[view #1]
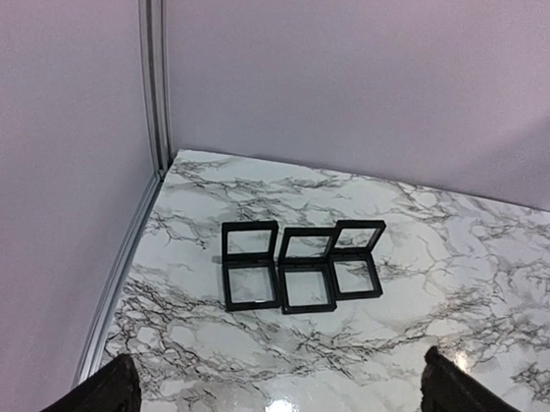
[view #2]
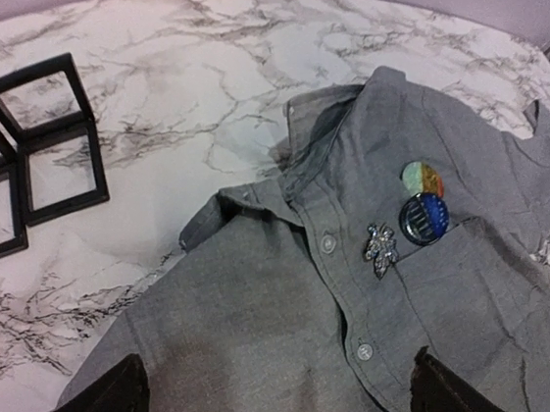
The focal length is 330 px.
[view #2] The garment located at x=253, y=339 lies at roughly 18.3 centimeters from the camera.
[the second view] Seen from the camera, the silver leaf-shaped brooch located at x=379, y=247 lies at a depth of 23.5 centimeters.
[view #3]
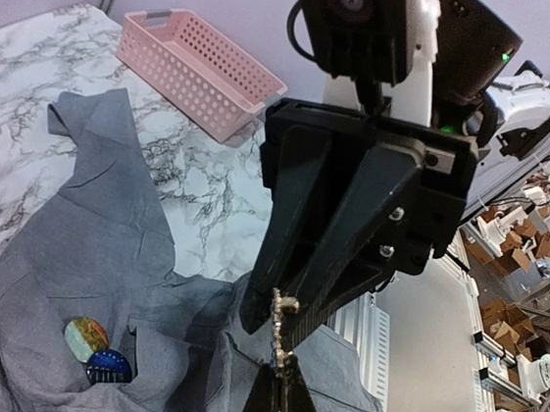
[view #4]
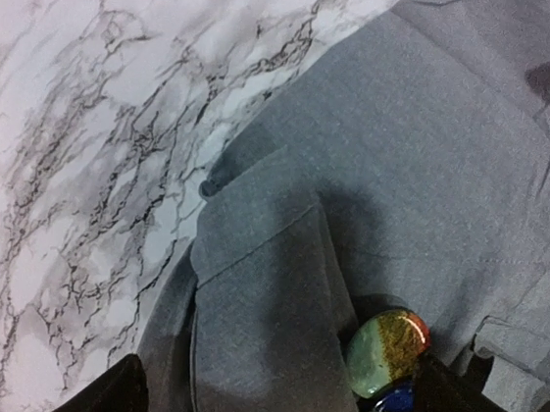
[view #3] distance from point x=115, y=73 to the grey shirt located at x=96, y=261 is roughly 35.3 centimeters
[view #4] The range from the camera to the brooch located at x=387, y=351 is 12.7 centimeters.
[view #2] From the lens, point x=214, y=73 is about 28.0 centimeters away.
